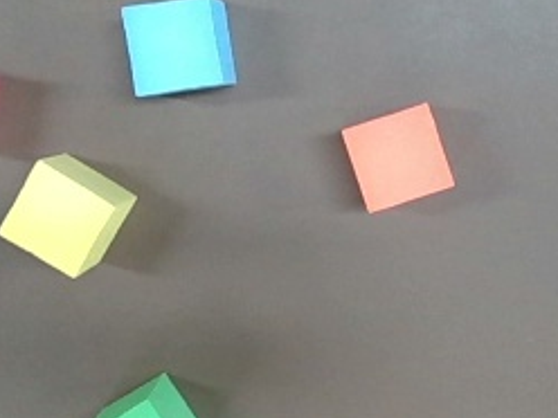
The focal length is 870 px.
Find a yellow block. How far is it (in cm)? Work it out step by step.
Pixel: (70, 210)
Endpoints: (22, 188), (111, 241)
Size in pixels = sqrt((111 - 22)^2 + (241 - 188)^2) = 104 px
Physical size: about 6.9 cm
Distance from the camera = focal length * physical size / size in pixels = 870 * 6.9 / 104 = 57.7 cm
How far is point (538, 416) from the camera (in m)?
0.685
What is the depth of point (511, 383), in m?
0.680
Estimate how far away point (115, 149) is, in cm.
65.1
